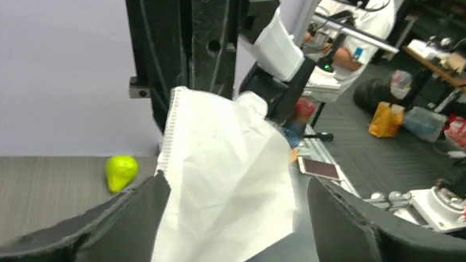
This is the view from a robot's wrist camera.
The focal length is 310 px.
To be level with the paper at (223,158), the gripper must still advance 2.5 centimetres.
